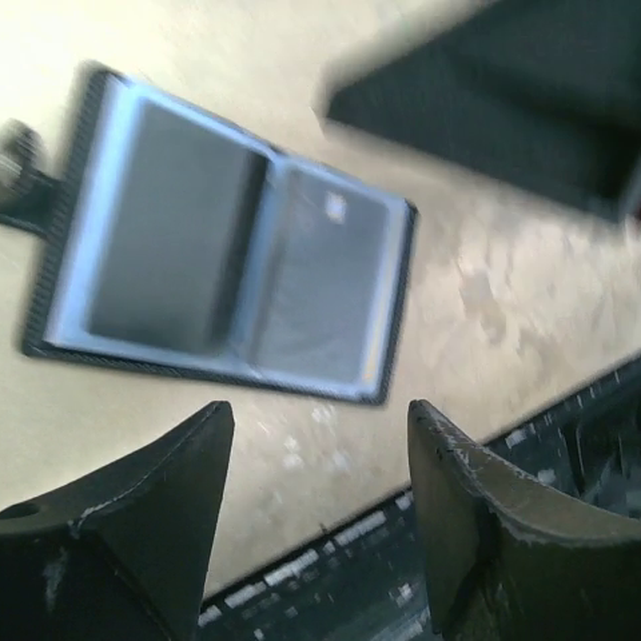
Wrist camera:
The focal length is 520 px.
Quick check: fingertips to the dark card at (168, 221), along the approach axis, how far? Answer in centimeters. 7.6 centimeters
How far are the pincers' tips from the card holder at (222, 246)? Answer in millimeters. 87 millimeters
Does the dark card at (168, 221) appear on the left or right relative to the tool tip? left
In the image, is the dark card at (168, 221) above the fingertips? yes
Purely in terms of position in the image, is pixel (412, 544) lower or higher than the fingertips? lower
